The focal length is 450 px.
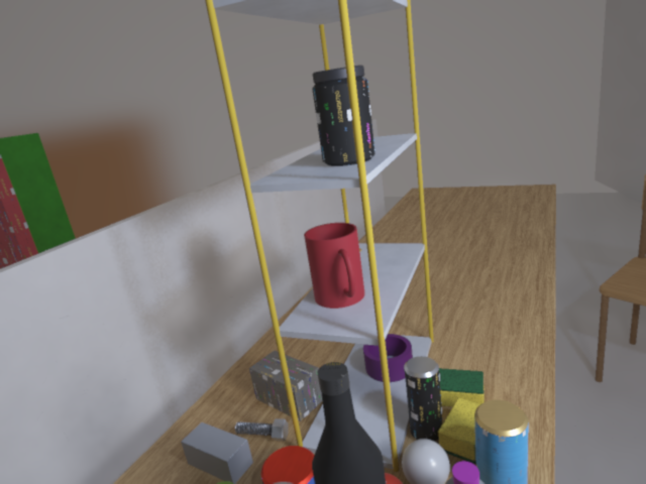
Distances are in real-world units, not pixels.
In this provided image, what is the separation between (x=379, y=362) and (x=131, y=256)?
55.4 centimetres

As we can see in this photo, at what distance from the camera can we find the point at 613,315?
244.8cm

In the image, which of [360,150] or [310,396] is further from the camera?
[310,396]

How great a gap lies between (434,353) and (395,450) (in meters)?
0.314

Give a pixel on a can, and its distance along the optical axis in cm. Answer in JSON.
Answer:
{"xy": [423, 397], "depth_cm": 68.3}

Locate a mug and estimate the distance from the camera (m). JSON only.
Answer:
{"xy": [333, 264], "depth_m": 0.675}

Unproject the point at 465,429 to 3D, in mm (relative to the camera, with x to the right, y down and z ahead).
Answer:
(218, 286, 683)

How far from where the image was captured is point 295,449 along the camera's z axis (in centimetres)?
70.0

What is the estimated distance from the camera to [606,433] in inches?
67.88

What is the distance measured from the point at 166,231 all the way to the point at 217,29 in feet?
1.959

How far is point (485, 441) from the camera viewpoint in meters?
0.582

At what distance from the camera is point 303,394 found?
0.802m

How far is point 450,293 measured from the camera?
1.168 m

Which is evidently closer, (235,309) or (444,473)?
(444,473)

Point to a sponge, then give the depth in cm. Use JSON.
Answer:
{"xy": [459, 432], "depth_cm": 67.9}

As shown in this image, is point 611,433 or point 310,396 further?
point 611,433

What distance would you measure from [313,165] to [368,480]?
0.414m

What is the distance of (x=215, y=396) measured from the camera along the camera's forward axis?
0.907 meters

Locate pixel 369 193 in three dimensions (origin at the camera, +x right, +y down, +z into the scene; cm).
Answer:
(22.7, -23.7, 216.3)

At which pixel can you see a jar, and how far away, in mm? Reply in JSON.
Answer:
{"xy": [339, 116], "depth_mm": 593}

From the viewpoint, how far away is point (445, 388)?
0.774m
